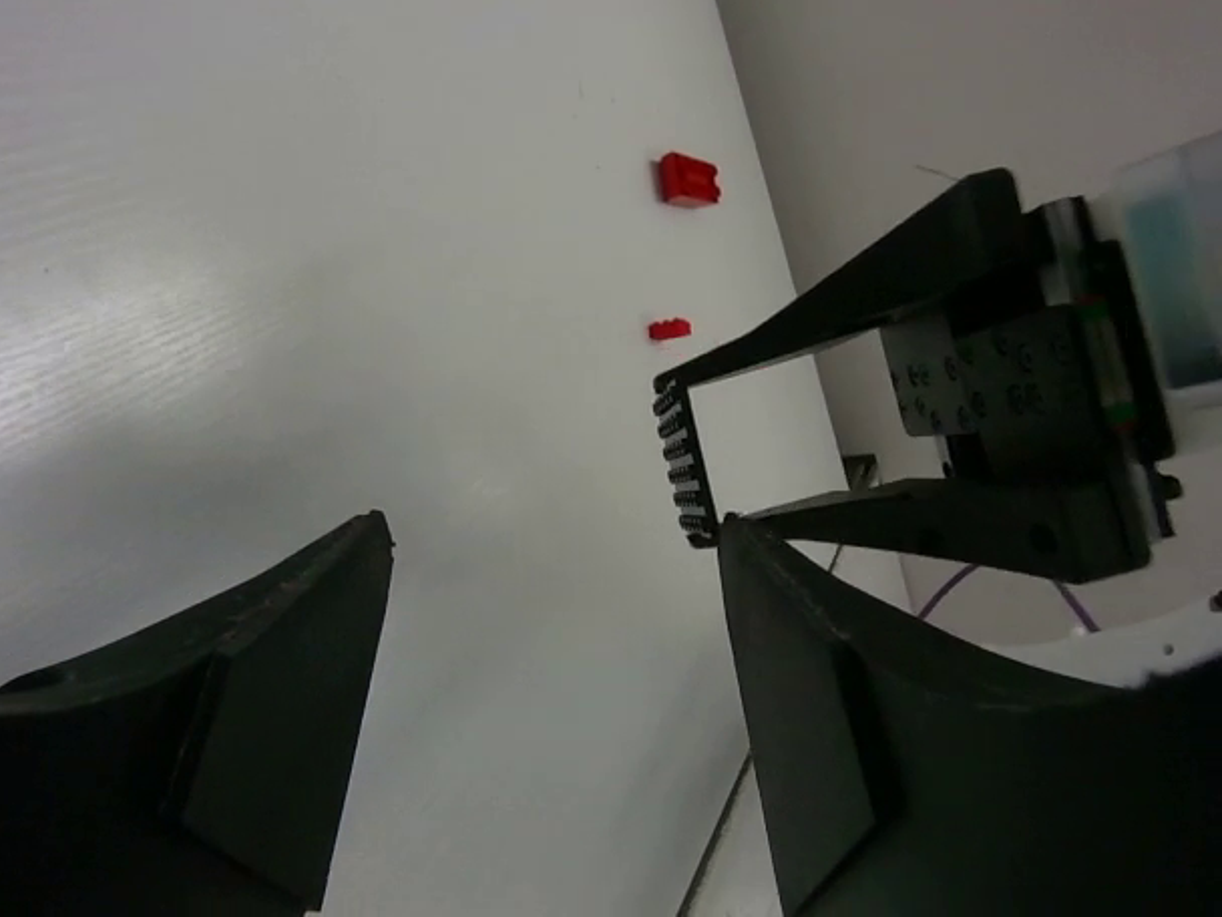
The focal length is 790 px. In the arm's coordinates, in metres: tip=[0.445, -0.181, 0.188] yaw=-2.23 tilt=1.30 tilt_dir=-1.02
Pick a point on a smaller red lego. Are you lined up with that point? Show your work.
Smaller red lego: at (670, 326)
Going straight down, the gripper lands at: (142, 580)
Gap right in the picture ~ 0.314 m
Gap up in the picture ~ 0.185 m
Picture right, in the arm's axes = (cos(yaw), sin(yaw)) = (cos(-2.23), sin(-2.23)) = (-0.612, -0.790)
Picture up, in the arm's axes = (-sin(yaw), cos(yaw)) = (0.790, -0.612)
Move = gap right * picture right + gap up * picture up = 0.314 * (-0.612, -0.790) + 0.185 * (0.790, -0.612) = (-0.046, -0.361) m
Goal = tip + move = (0.445, -0.181) + (-0.046, -0.361) = (0.399, -0.542) m
Length of the move = sqrt((-0.046)**2 + (-0.361)**2) = 0.364 m
Lined up (within 0.02 m)? 0.364 >= 0.02, so no
